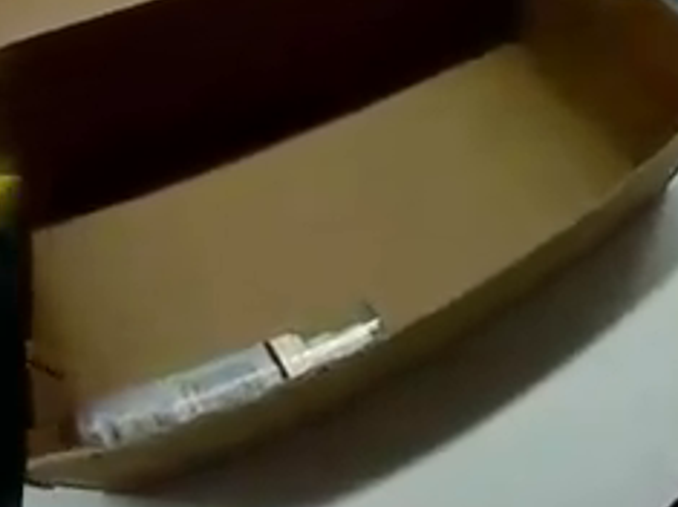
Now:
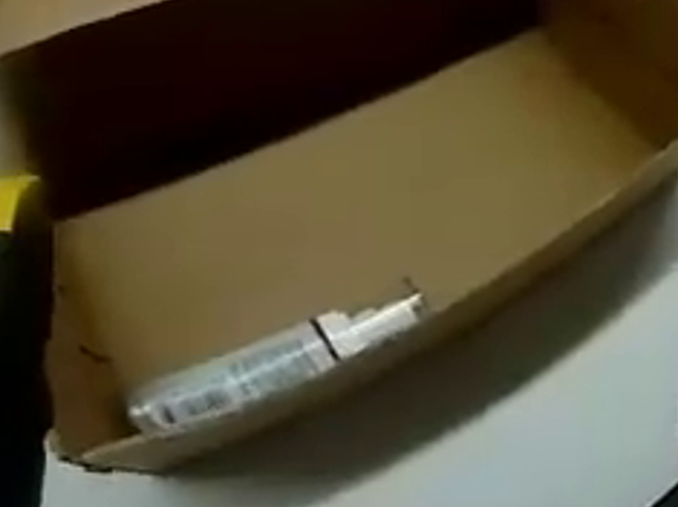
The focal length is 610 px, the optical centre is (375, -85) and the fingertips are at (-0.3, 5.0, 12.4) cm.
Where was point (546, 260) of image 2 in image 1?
[520, 280]
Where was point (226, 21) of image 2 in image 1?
[195, 29]
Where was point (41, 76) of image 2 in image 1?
[13, 82]
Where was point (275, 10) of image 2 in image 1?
[242, 18]
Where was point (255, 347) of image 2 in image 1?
[210, 365]
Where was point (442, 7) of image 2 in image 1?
[416, 18]
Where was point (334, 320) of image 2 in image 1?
[288, 342]
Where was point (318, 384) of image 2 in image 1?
[269, 405]
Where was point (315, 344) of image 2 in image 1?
[268, 366]
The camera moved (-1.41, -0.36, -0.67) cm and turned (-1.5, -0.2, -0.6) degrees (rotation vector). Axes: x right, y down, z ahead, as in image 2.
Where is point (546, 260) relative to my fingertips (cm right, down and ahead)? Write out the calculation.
Match in image 1: (520, 280)
Lens distortion: too large to triangulate
Estimated depth ≈ 18.2 cm
Right of the camera ≈ 5.9 cm
Down from the camera ≈ 12.0 cm
Offset = (right, down, depth) - fingertips = (5.9, 12.0, 18.2) - (-0.3, 5.0, 12.4) = (6.2, 7.0, 5.8) cm
Between the fingers? no
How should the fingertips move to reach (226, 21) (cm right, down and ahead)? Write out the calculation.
Match in image 1: (195, 29)
Lens distortion: too large to triangulate
Estimated depth ≈ 25.1 cm
Right of the camera ≈ -6.3 cm
Down from the camera ≈ 4.5 cm
Offset = (right, down, depth) - fingertips = (-6.3, 4.5, 25.1) - (-0.3, 5.0, 12.4) = (-6.0, -0.5, 12.7) cm
Between the fingers? no
